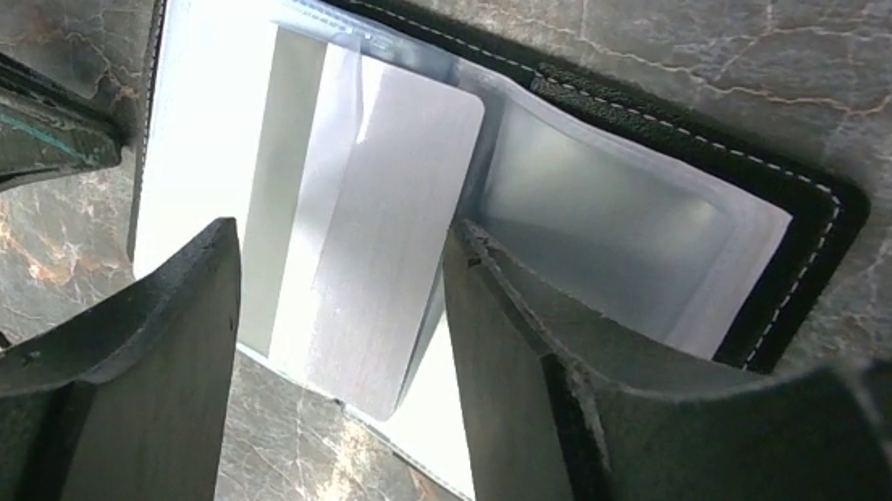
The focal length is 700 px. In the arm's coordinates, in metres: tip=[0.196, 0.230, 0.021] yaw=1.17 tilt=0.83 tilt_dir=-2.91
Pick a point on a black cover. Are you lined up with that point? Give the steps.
Black cover: at (823, 199)
Going straight down, the gripper lands at: (364, 219)
Offset right in the image ≈ 0.085 m
Offset up in the image ≈ 0.018 m
Image right, in the arm's axes = (cos(yaw), sin(yaw)) = (cos(1.17), sin(1.17)) = (0.390, 0.921)
Image up, in the arm's axes = (-sin(yaw), cos(yaw)) = (-0.921, 0.390)
Move = offset right × image right + offset up × image up = 0.085 × (0.390, 0.921) + 0.018 × (-0.921, 0.390) = (0.017, 0.085) m
New position = tip + move = (0.196, 0.230) + (0.017, 0.085) = (0.213, 0.315) m
Distance to move = √(0.017² + 0.085²) = 0.087 m
Lined up (within 0.02 m)? 0.087 ≥ 0.02, so no
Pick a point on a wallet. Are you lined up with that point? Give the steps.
Wallet: at (351, 117)
Going straight down, the gripper lands at: (364, 219)
Offset right in the image ≈ -0.003 m
Offset up in the image ≈ 0.023 m
Image right, in the arm's axes = (cos(yaw), sin(yaw)) = (cos(1.17), sin(1.17)) = (0.390, 0.921)
Image up, in the arm's axes = (-sin(yaw), cos(yaw)) = (-0.921, 0.390)
Move = offset right × image right + offset up × image up = -0.003 × (0.390, 0.921) + 0.023 × (-0.921, 0.390) = (-0.022, 0.006) m
New position = tip + move = (0.196, 0.230) + (-0.022, 0.006) = (0.174, 0.236) m
Distance to move = √((-0.022)² + 0.006²) = 0.023 m
Lined up (within 0.02 m)? 0.023 ≥ 0.02, so no
